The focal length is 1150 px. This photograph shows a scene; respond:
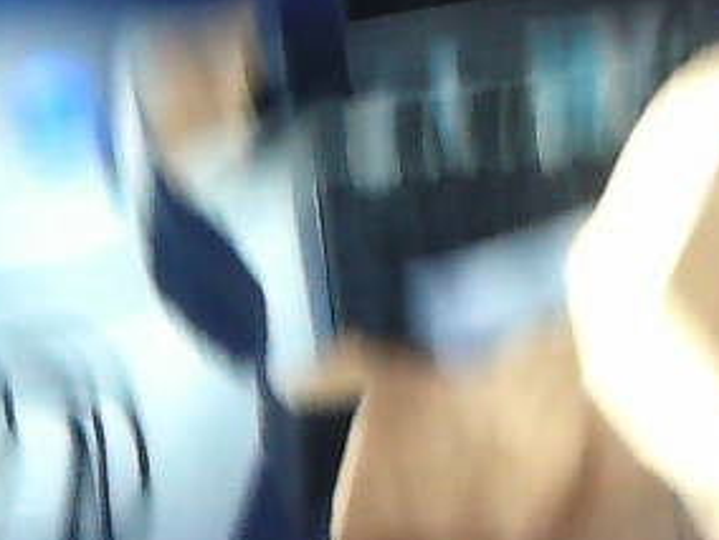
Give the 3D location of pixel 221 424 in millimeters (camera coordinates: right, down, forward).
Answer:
(-60, 67, 506)

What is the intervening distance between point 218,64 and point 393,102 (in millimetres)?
92

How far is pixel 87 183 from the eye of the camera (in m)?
0.584

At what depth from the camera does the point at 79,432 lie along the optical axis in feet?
1.658

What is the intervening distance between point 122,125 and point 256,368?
16.7cm

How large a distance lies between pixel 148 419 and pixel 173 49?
21.9 centimetres

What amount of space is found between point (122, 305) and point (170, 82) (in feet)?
0.408

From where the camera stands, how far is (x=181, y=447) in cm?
50.0

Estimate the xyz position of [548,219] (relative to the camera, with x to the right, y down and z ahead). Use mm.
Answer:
(86, -23, 525)

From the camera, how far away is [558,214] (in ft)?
1.726

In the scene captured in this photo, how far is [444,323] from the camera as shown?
0.502 m

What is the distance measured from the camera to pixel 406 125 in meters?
0.557

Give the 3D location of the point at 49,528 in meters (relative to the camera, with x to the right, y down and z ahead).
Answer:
(-0.128, 0.106, 0.480)

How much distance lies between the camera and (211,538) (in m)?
0.478

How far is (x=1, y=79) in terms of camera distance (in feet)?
2.059

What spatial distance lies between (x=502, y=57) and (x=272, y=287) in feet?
0.545

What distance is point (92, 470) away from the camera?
1.624ft

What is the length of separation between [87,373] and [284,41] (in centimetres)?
19.2
